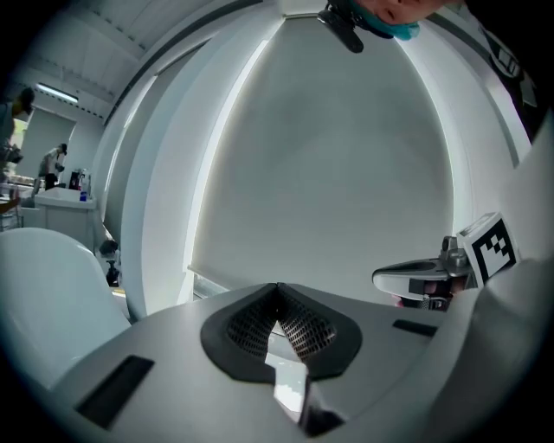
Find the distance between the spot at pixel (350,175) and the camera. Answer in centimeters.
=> 29.8 cm.
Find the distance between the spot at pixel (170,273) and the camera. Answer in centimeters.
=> 34.7 cm.
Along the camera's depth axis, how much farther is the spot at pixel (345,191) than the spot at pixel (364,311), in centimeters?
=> 24.6 cm.
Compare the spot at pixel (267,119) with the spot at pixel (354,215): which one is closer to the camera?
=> The spot at pixel (354,215).
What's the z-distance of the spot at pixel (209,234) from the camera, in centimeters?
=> 39.4 cm.
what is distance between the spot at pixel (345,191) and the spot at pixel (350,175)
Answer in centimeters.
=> 4.6 cm.
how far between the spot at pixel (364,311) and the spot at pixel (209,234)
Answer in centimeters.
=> 43.0 cm.
